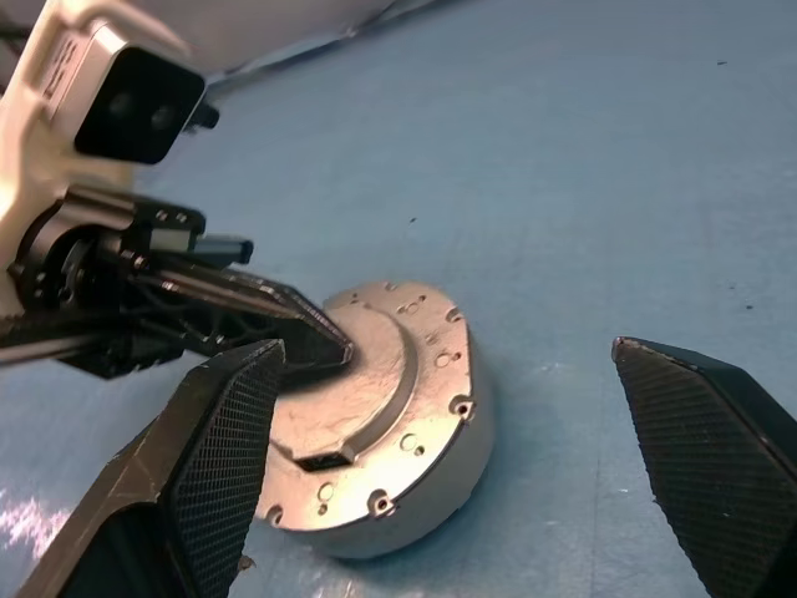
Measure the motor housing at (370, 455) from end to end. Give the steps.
Real size: about 9.0 cm
Endpoints: (324, 552), (446, 297)
Size in pixels = sqrt((446 - 324)^2 + (552 - 297)^2) = 283 px
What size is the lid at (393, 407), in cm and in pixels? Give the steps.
Real size: about 9.0 cm
Endpoints: (324, 551), (447, 296)
Size in pixels = sqrt((447 - 324)^2 + (551 - 296)^2) = 283 px
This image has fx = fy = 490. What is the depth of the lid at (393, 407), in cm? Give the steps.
Distance = focal length * real size / size in pixels = 490 * 9.0 / 283 = 15.6 cm
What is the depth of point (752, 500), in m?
0.063
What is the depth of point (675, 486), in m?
0.080
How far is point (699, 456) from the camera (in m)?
0.074
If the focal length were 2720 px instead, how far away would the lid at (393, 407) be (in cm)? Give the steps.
Distance = focal length * real size / size in pixels = 2720 * 9.0 / 283 = 86.5 cm
